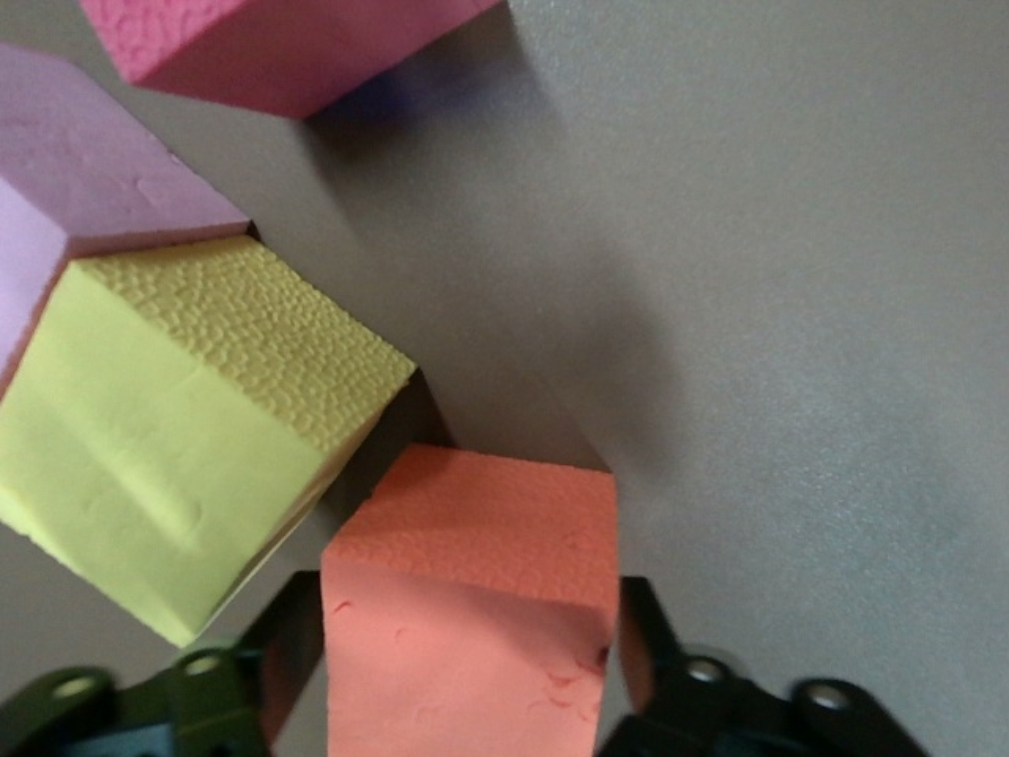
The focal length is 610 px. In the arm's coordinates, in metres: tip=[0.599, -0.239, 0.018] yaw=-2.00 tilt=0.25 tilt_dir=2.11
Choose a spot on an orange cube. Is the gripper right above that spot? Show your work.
Orange cube: at (473, 617)
Spot straight below the gripper: (471, 616)
Offset right in the image ≈ 0.009 m
Offset up in the image ≈ 0.027 m
Image right, in the arm's axes = (cos(yaw), sin(yaw)) = (cos(-2.00), sin(-2.00)) = (-0.416, -0.909)
Image up, in the arm's axes = (-sin(yaw), cos(yaw)) = (0.909, -0.416)
Move = offset right × image right + offset up × image up = 0.009 × (-0.416, -0.909) + 0.027 × (0.909, -0.416) = (0.021, -0.019) m
New position = tip + move = (0.599, -0.239) + (0.021, -0.019) = (0.620, -0.258) m
Length of the move = √(0.021² + (-0.019)²) = 0.028 m
Lined up (within 0.02 m)? 0.028 ≥ 0.02, so no
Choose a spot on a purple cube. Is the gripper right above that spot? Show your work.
Purple cube: at (79, 191)
Spot straight below the gripper: (471, 616)
Offset right in the image ≈ -0.070 m
Offset up in the image ≈ 0.111 m
Image right, in the arm's axes = (cos(yaw), sin(yaw)) = (cos(-2.00), sin(-2.00)) = (-0.416, -0.909)
Image up, in the arm's axes = (-sin(yaw), cos(yaw)) = (0.909, -0.416)
Move = offset right × image right + offset up × image up = -0.070 × (-0.416, -0.909) + 0.111 × (0.909, -0.416) = (0.130, 0.017) m
New position = tip + move = (0.599, -0.239) + (0.130, 0.017) = (0.729, -0.222) m
Length of the move = √(0.130² + 0.017²) = 0.131 m
Lined up (within 0.02 m)? 0.131 ≥ 0.02, so no
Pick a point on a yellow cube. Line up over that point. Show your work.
Yellow cube: at (174, 428)
Spot straight below the gripper: (471, 616)
Offset right in the image ≈ -0.048 m
Offset up in the image ≈ 0.066 m
Image right, in the arm's axes = (cos(yaw), sin(yaw)) = (cos(-2.00), sin(-2.00)) = (-0.416, -0.909)
Image up, in the arm's axes = (-sin(yaw), cos(yaw)) = (0.909, -0.416)
Move = offset right × image right + offset up × image up = -0.048 × (-0.416, -0.909) + 0.066 × (0.909, -0.416) = (0.080, 0.016) m
New position = tip + move = (0.599, -0.239) + (0.080, 0.016) = (0.679, -0.223) m
Length of the move = √(0.080² + 0.016²) = 0.082 m
Lined up already (within 0.02 m)? 0.082 ≥ 0.02, so no
